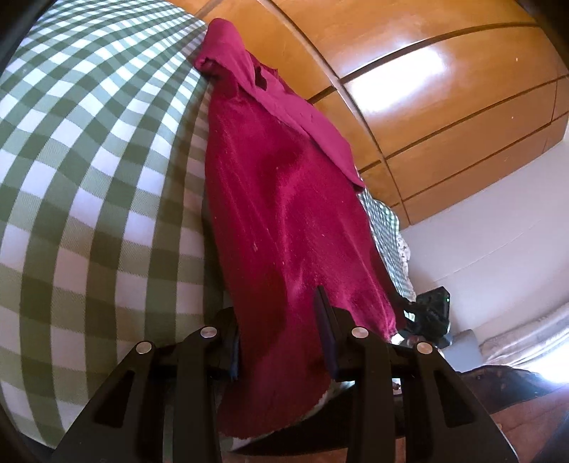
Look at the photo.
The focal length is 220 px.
What distance separates the spot at [355, 346] from the camera?
A) 13 inches
B) 3 inches
C) 6 inches
B)
Who is nearer to the camera, the spot at [152, 171] or the dark red garment @ [284, 199]?
A) the spot at [152, 171]
B) the dark red garment @ [284, 199]
A)
How far is the spot at [152, 171] to the dark red garment @ [284, 199]? No need to be exact.
4 inches
What's nearer the camera in this picture, the spot at [357, 152] or the spot at [244, 121]?
A) the spot at [357, 152]
B) the spot at [244, 121]
B)
How far is the spot at [240, 88] from the spot at [355, 346]?
A) 5 inches
B) 7 inches
C) 11 inches
D) 3 inches
C)
dist the spot at [357, 152] to the spot at [393, 194]?
A) 8 inches
B) 15 inches
B)
What distance is the spot at [281, 202] from the camera at?
A) 13 inches
B) 7 inches
B)
